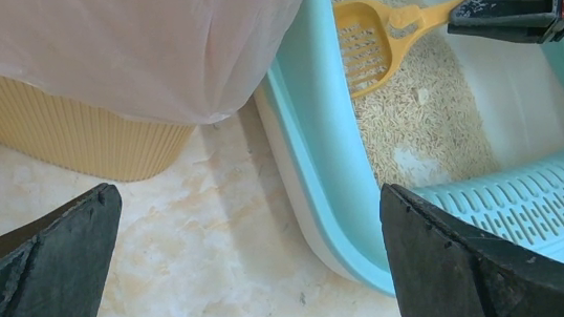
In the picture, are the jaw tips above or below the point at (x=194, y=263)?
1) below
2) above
2
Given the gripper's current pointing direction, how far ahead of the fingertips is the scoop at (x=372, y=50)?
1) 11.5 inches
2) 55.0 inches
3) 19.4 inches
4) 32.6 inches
1
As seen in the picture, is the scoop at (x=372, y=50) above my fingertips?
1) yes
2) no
1
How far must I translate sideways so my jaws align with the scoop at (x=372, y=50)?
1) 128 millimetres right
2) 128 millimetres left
1
